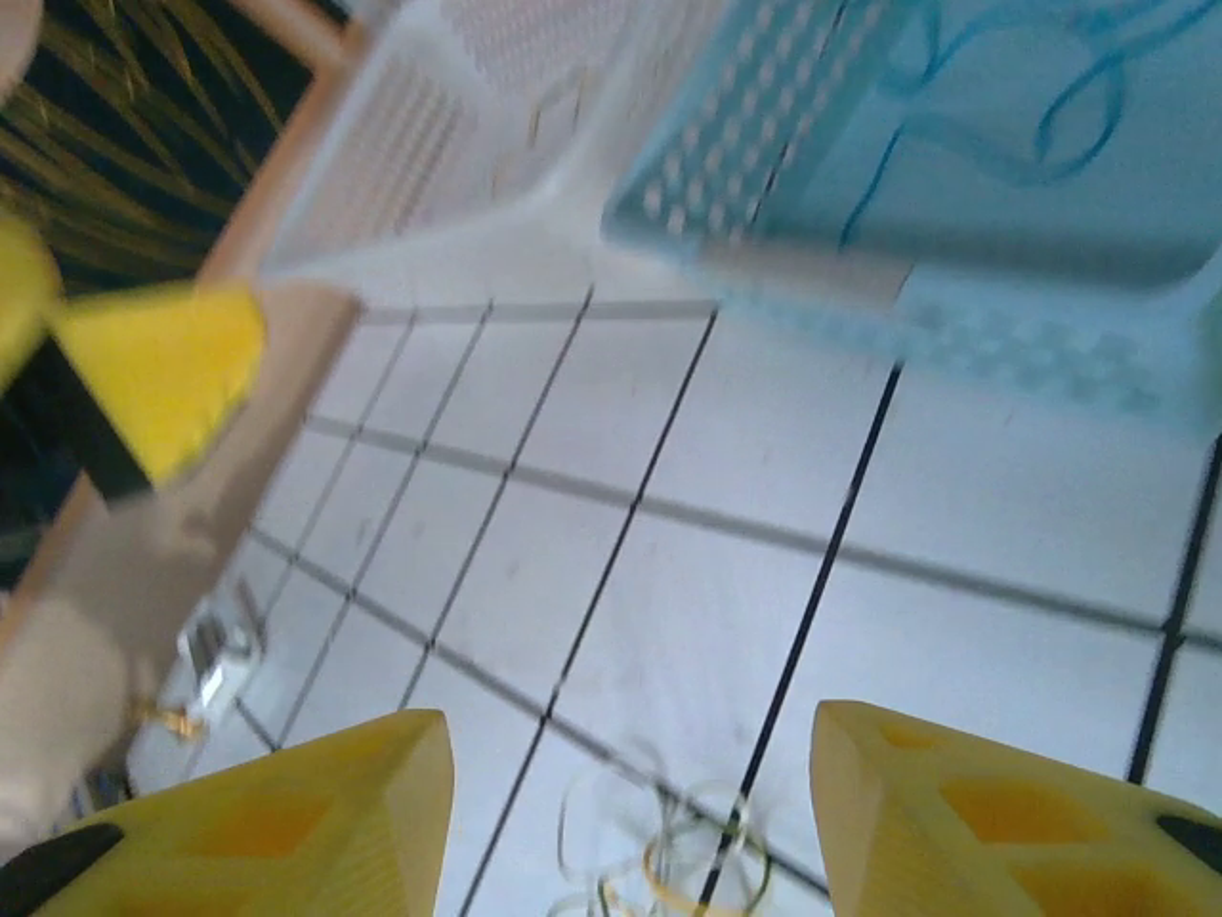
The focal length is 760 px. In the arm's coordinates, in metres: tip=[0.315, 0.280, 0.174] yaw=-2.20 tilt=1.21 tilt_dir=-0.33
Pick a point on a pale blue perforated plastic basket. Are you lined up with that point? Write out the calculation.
Pale blue perforated plastic basket: pixel (969, 190)
Going straight down, the gripper lands at: (1014, 884)
Offset right in the picture: about 0.060 m (measured in the arm's xy plane; from this camera angle, the point appears left of the landing spot)
Offset up in the picture: about 0.227 m
Picture right, in the arm's axes = (cos(yaw), sin(yaw)) = (cos(-2.20), sin(-2.20)) = (-0.589, -0.808)
Picture up, in the arm's axes = (-sin(yaw), cos(yaw)) = (0.808, -0.589)
Move = offset right * picture right + offset up * picture up = 0.060 * (-0.589, -0.808) + 0.227 * (0.808, -0.589) = (0.148, -0.182) m
Target = tip + move = (0.315, 0.280) + (0.148, -0.182) = (0.463, 0.098) m
Length of the move = sqrt(0.148^2 + (-0.182)^2) = 0.235 m
Lined up (within 0.02 m)? 0.235 >= 0.02, so no
